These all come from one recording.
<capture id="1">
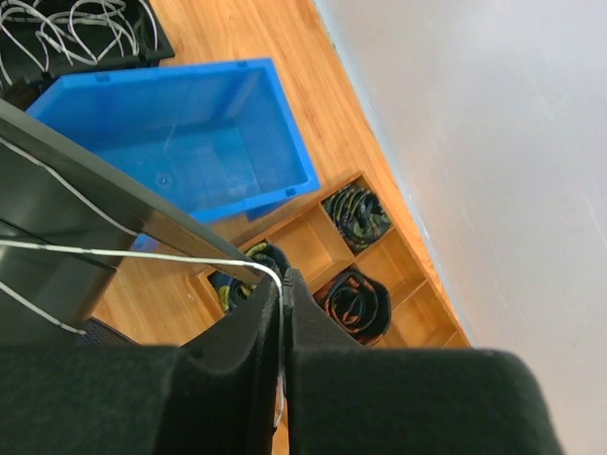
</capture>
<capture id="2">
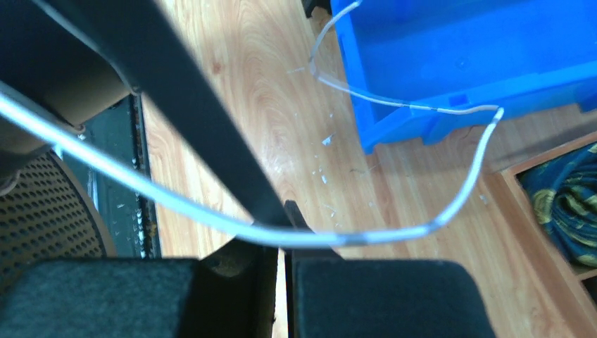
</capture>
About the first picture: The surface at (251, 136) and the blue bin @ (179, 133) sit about 8.6 cm from each other.
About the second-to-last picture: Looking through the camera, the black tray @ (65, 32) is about 43.9 cm away.
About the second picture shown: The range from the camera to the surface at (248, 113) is 36.1 cm.
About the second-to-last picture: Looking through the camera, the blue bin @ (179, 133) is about 48.5 cm away.
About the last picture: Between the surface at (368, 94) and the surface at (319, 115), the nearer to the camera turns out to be the surface at (368, 94).
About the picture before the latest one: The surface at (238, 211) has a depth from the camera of 37.9 cm.
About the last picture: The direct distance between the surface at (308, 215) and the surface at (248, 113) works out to 14.1 cm.
